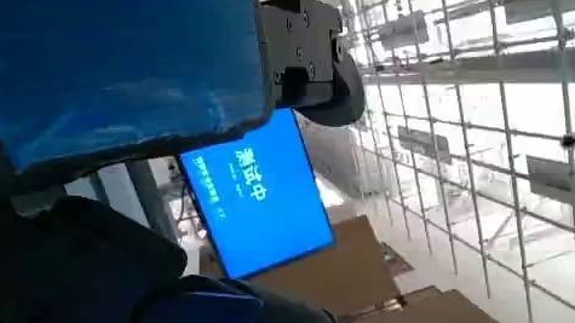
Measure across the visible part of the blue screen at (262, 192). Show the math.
True size ≈ 34.5 cm
Endpoints: (201, 216), (314, 173)
Size in the image = √((314 − 201)² + (216 − 173)²) = 121 px
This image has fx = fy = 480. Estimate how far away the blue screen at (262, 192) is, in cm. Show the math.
Distance from the camera = focal length × true size / size in the image = 480 × 34.5 / 121 = 136.9 cm
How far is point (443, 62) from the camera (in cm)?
393.3
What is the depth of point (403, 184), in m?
5.194
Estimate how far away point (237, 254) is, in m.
1.350
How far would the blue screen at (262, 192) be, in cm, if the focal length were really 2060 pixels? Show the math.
Distance from the camera = focal length × true size / size in the image = 2060 × 34.5 / 121 = 587.4 cm
